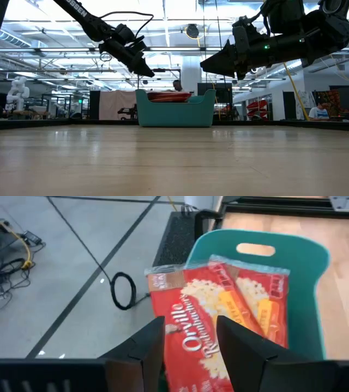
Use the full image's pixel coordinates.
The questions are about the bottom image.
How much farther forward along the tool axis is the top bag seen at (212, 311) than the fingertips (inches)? 3.1 inches
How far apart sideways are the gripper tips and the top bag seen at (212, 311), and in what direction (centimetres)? right 3.0 centimetres
